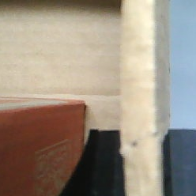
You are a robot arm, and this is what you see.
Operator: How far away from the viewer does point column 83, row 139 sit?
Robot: About 27.3 cm
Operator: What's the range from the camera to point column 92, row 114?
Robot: About 27.3 cm
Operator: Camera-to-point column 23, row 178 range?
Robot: About 21.0 cm
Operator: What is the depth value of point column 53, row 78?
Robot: About 28.0 cm
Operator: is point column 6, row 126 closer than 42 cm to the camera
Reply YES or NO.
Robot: YES
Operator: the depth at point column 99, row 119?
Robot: About 27.4 cm
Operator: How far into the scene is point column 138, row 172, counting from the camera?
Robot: About 8.3 cm
